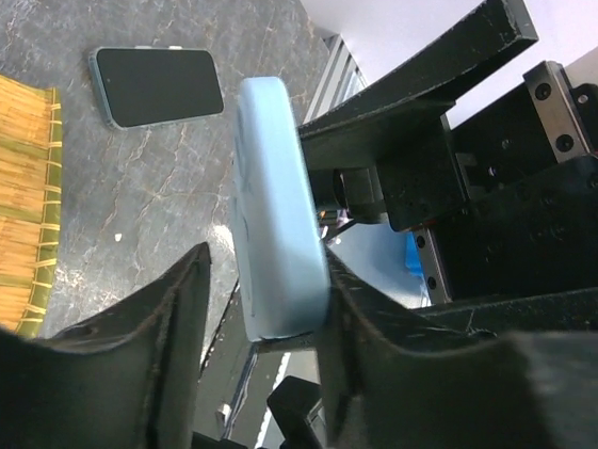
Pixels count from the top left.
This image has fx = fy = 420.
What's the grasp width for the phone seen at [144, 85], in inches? 2.8 in
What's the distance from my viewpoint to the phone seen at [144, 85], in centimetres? 38.6 cm
